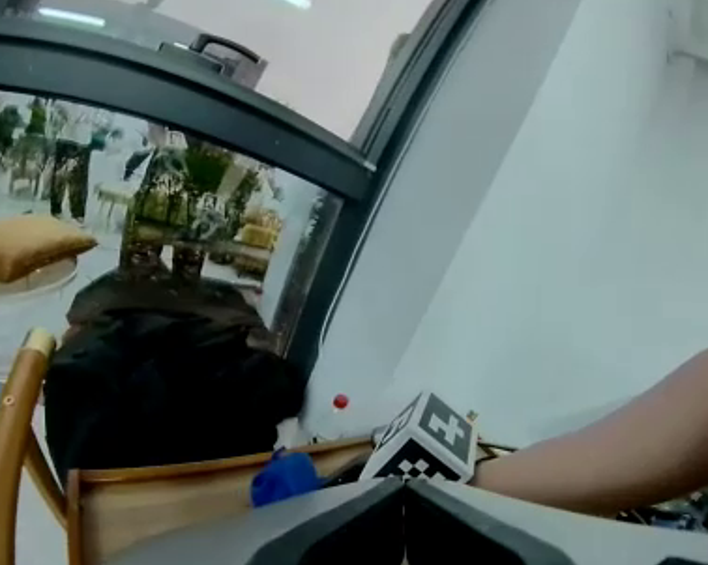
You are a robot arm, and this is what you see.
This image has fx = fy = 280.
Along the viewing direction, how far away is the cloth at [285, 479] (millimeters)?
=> 239 millimeters
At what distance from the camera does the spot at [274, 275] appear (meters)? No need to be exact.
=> 0.92 meters
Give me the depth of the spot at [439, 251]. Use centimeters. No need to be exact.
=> 51 centimeters
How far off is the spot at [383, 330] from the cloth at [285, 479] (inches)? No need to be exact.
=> 15 inches
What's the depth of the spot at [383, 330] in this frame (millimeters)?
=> 569 millimeters
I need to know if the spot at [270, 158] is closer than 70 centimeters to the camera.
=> Yes
